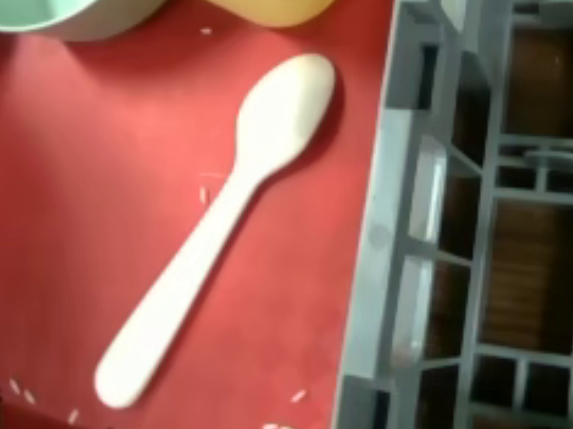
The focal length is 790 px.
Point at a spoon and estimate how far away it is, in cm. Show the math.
Location: (215, 227)
Opposite edges: (96, 392), (319, 57)
Size in the image = √((319 - 96)² + (392 - 57)²) = 402 px
True size ≈ 15.8 cm
Distance from the camera = focal length · true size / size in the image = 790 · 15.8 / 402 = 31.0 cm
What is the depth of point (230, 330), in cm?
30.4
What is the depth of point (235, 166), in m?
0.316
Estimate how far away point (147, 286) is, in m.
0.320
